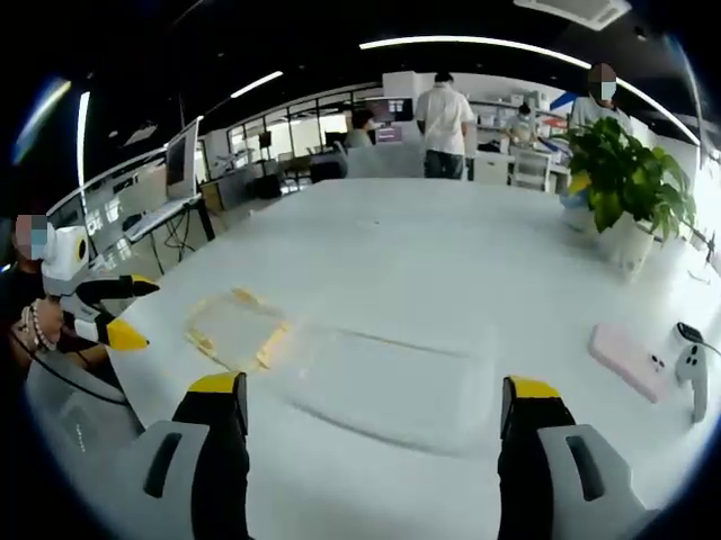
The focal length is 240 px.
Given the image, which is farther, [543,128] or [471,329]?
[543,128]

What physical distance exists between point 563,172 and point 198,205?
11.596 feet

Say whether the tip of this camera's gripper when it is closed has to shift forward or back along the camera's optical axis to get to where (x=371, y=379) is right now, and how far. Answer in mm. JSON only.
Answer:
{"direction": "forward", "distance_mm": 90}

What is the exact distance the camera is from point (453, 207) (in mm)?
640

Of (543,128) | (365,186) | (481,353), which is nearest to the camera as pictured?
(481,353)

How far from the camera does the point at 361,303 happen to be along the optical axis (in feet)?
1.04

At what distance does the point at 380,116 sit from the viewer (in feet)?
9.80

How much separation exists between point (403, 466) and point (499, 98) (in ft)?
21.45

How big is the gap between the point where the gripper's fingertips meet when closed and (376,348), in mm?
127

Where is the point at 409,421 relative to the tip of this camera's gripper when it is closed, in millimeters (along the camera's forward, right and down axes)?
(49, 23, 71)

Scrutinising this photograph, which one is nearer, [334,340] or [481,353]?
[481,353]

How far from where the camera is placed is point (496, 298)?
0.30 metres

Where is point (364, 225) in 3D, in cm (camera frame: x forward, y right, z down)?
(56.2, -1.4, -11.7)

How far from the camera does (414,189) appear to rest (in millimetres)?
843

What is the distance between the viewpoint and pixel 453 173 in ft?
7.52

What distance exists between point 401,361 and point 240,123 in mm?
6911

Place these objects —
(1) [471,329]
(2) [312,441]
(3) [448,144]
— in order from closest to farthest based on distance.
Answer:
(2) [312,441], (1) [471,329], (3) [448,144]

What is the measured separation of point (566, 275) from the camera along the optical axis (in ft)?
1.05

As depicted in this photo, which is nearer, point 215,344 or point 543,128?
point 215,344

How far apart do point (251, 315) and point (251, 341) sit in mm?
55

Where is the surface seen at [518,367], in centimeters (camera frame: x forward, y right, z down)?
(20.1, 15.5, 9.7)

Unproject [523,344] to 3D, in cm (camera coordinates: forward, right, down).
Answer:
(22.5, 17.5, 8.0)

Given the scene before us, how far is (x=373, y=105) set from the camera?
289.9cm

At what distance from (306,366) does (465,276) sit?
26.0cm

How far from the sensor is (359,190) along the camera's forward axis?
89.4 centimetres

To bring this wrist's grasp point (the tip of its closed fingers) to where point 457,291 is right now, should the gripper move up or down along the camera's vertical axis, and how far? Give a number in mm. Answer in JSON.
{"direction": "up", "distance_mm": 31}

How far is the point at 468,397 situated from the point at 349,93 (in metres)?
5.99
